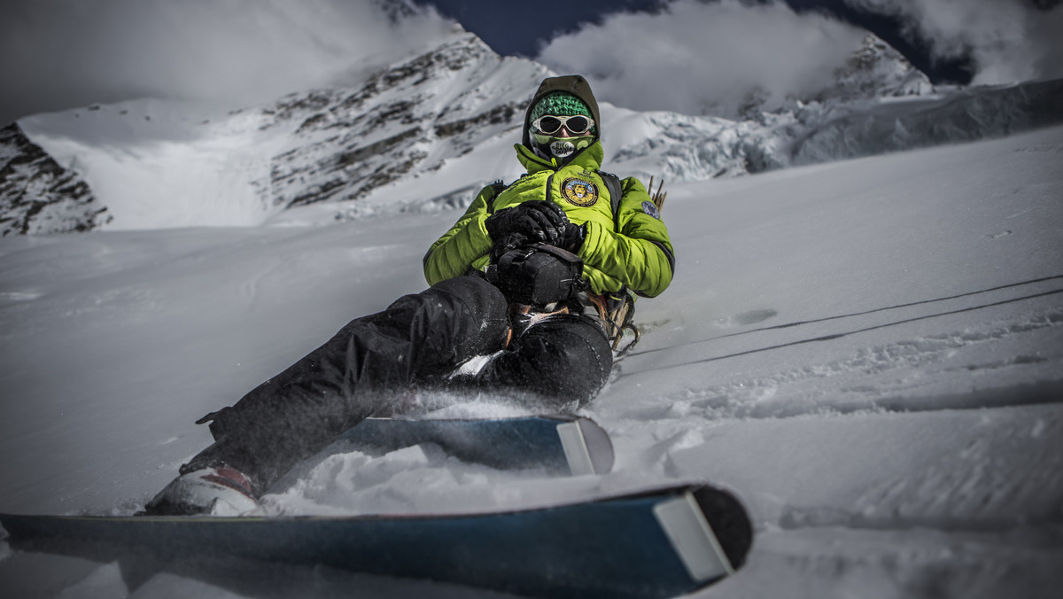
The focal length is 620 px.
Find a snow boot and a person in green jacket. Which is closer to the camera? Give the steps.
Snow boot: at (205, 493), depth ~ 112.3 cm
Person in green jacket: at (468, 314), depth ~ 149.7 cm
Comparison: 112.3 < 149.7
Answer: snow boot
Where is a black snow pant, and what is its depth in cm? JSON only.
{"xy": [400, 366], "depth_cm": 141.1}
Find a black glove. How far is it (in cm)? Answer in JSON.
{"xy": [528, 221], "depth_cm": 170.1}
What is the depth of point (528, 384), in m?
1.41
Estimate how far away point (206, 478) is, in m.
1.15
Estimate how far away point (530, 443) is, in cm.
116.0
